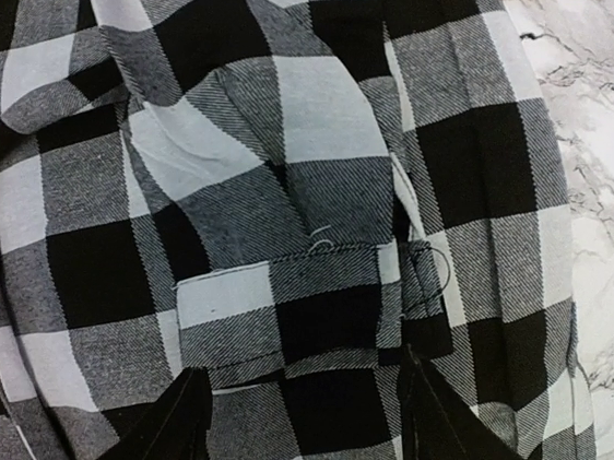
- To get my fingers lined up with the cloth seen at (260, 160), which way and how far do I move sideways in centimeters?
- Left by 1.1 cm
- Estimate the vertical offset, in the gripper's own frame, from the end-effector axis to the cloth seen at (260, 160). [centimeters]
- Up by 4.4 cm
- What distance along the pointing axis separates the jaws from the cloth seen at (260, 160) in centimeters?
- 5.5 cm
